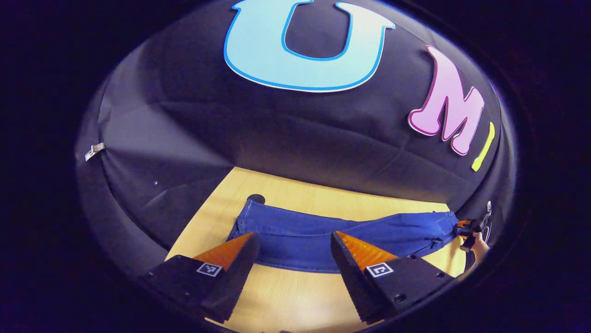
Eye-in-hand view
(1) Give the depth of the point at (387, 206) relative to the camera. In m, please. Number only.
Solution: 0.444
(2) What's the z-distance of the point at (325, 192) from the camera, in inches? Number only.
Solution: 18.7
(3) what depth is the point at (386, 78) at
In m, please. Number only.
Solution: 0.182
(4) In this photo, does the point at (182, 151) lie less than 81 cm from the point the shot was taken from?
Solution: Yes
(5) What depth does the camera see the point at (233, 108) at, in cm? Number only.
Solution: 27.0
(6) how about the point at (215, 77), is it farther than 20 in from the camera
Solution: No
